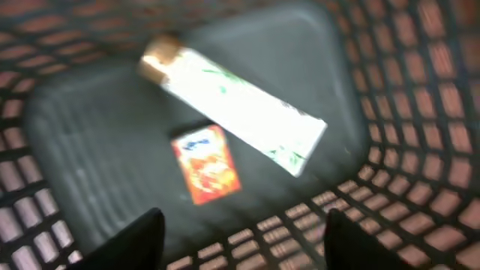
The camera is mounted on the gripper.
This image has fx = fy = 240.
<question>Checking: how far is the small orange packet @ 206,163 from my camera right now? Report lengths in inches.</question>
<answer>10.2 inches.</answer>
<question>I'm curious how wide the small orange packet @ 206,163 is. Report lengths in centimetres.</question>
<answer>5.3 centimetres.</answer>
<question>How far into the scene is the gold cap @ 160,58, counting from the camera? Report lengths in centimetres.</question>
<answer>22.4 centimetres.</answer>
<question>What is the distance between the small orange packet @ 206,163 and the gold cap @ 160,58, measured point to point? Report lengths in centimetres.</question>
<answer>11.3 centimetres.</answer>
